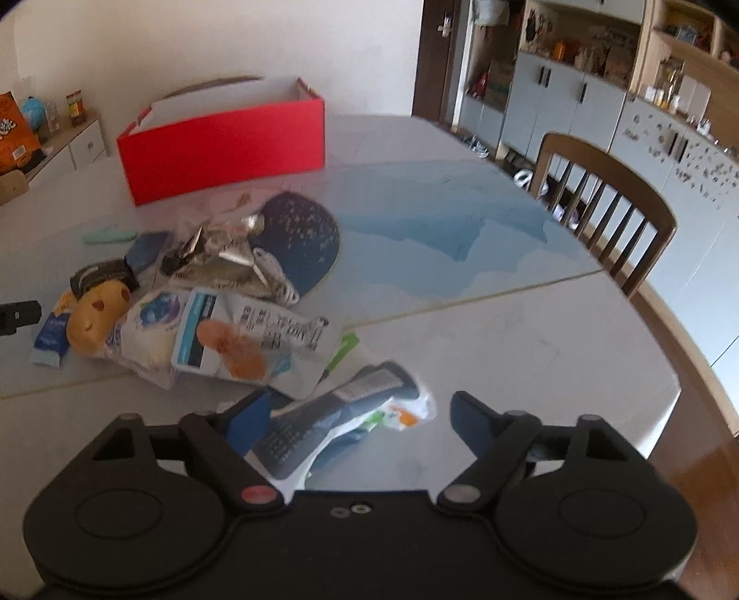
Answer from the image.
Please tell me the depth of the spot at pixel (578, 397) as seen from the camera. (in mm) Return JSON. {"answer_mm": 231}
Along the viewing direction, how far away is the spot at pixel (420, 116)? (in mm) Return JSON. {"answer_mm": 2822}
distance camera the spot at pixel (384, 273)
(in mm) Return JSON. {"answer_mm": 312}
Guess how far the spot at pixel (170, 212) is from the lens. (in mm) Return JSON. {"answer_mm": 375}
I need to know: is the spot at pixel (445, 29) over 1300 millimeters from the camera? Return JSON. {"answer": true}
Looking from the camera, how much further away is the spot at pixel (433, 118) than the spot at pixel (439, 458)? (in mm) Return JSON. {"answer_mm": 2696}
